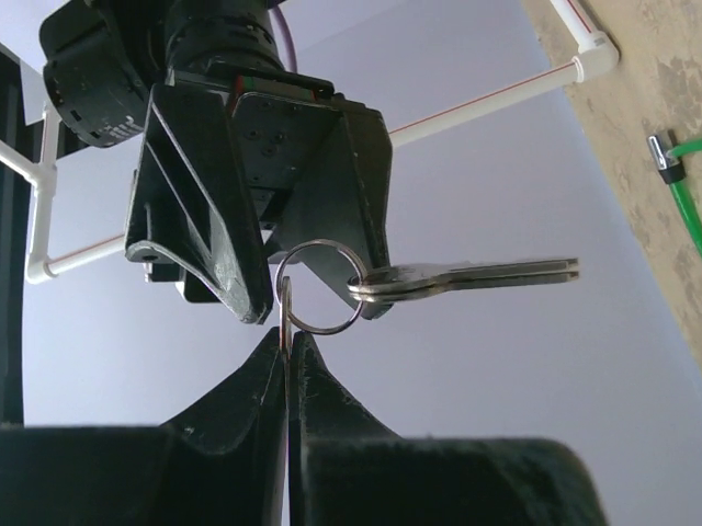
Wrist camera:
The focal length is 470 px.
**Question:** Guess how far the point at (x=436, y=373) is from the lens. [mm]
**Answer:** 793 mm.

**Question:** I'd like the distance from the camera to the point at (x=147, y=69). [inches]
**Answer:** 9.2 in.

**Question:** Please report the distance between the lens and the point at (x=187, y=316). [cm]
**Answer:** 90.9 cm.

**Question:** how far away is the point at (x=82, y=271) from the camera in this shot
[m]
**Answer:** 0.994 m.

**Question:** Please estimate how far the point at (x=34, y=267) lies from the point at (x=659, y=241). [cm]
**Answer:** 89.0 cm.

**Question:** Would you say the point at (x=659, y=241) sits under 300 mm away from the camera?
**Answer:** No.

